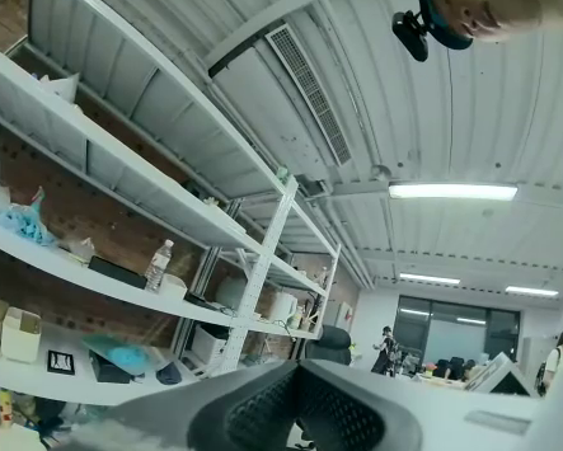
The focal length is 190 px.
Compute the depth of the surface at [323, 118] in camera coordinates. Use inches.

The surface at [323, 118] sits about 58.3 inches away.

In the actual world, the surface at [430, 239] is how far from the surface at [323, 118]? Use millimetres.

About 2494 millimetres.

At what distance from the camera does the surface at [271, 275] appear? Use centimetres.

Roughly 171.1 centimetres.

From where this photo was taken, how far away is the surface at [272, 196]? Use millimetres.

The surface at [272, 196] sits about 1330 millimetres away.

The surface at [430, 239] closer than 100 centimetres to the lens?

no

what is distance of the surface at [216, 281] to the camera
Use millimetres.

Its depth is about 1469 millimetres.

